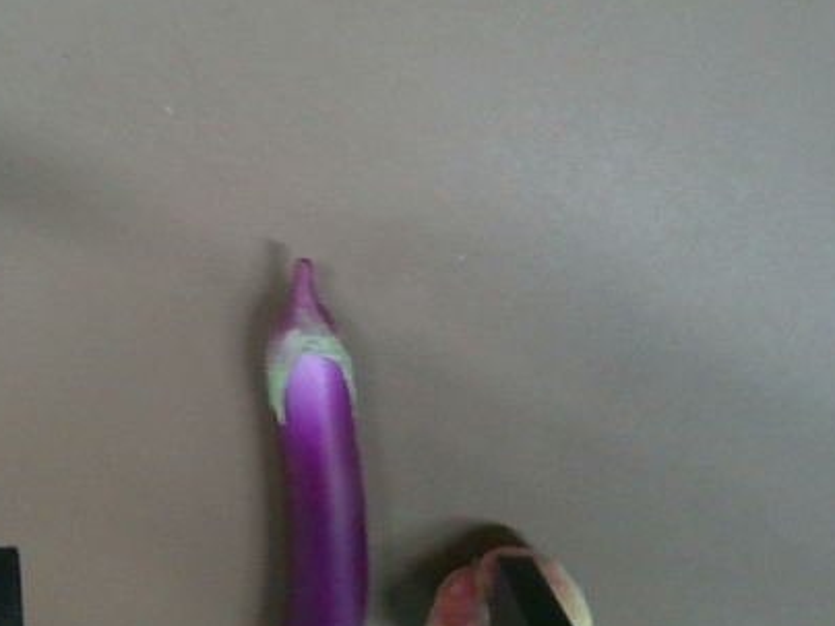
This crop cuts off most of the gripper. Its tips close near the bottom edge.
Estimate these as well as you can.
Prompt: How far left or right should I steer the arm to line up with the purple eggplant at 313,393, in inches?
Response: Right: 0.5 inches.

